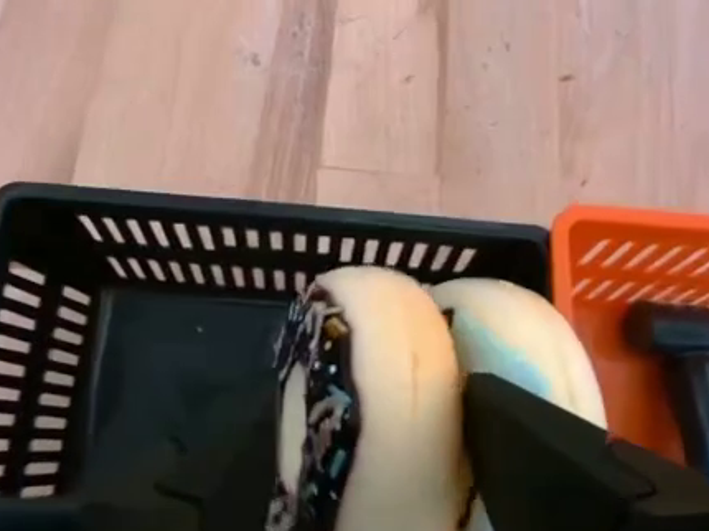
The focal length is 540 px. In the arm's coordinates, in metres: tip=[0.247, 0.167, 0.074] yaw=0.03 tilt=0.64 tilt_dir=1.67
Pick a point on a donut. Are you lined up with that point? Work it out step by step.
Donut: at (368, 409)
Spot straight below the gripper: (370, 391)
Gap right in the image: about -0.001 m
Gap up in the image: about -0.005 m
Image right, in the arm's axes = (cos(yaw), sin(yaw)) = (cos(0.03), sin(0.03)) = (1.000, 0.030)
Image up, in the arm's axes = (-sin(yaw), cos(yaw)) = (-0.030, 1.000)
Move = gap right * image right + gap up * image up = -0.001 * (1.000, 0.030) + (-0.005) * (-0.030, 1.000) = (-0.001, -0.005) m
Target = tip + move = (0.247, 0.167) + (-0.001, -0.005) = (0.246, 0.162) m
Length of the move = sqrt((-0.001)^2 + (-0.005)^2) = 0.005 m
Lined up (within 0.02 m)? 0.005 < 0.02, so yes
